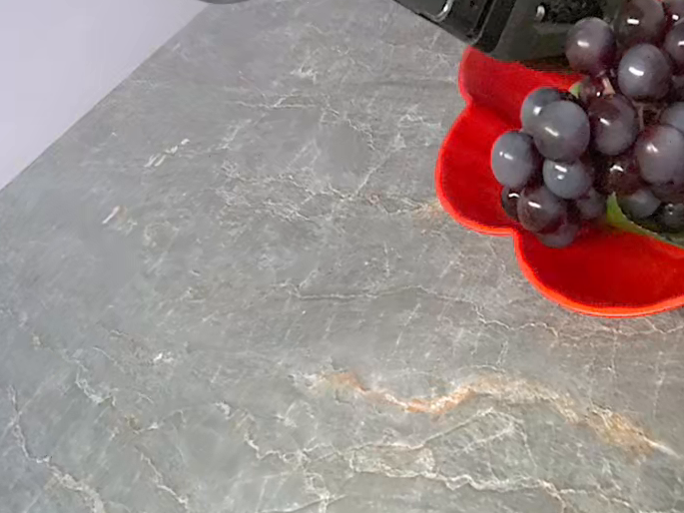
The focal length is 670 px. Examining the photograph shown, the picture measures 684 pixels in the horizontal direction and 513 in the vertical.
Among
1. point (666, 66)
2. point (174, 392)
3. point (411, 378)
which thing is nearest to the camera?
point (666, 66)

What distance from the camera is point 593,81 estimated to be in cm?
22.0

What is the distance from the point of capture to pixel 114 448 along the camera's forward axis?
15.47 inches

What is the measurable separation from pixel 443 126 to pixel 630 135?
0.206 metres

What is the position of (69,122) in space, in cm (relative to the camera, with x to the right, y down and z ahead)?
(-22.0, -10.8, 70.3)

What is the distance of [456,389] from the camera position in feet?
0.944

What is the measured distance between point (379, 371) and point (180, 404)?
0.117m

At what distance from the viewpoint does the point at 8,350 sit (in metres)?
0.507

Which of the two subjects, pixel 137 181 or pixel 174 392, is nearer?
pixel 174 392

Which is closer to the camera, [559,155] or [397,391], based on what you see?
[559,155]

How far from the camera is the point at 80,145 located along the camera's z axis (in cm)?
64.8

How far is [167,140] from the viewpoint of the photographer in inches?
22.60

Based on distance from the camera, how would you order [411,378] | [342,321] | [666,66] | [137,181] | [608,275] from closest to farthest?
[666,66]
[608,275]
[411,378]
[342,321]
[137,181]

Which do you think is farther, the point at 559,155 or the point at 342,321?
the point at 342,321

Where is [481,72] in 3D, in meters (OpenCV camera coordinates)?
(0.069, -0.085, 0.331)

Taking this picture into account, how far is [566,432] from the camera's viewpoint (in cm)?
24.5

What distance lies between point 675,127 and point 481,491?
0.146 metres

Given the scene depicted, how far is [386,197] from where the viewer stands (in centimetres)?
39.3

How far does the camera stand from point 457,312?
31.4cm

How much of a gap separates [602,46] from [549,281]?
0.257 feet

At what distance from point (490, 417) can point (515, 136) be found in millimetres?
110

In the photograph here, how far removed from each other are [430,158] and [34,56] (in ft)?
1.382

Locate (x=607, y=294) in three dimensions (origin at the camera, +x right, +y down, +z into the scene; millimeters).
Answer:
(91, 12, 220)
